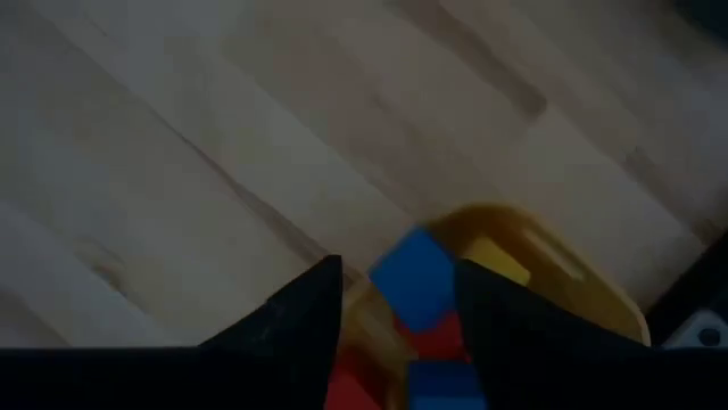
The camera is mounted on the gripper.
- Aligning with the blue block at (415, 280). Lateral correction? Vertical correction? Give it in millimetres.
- Translate 8 mm right and 23 mm down.
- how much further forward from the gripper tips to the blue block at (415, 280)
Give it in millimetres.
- Roughly 32 mm ahead of the tips.
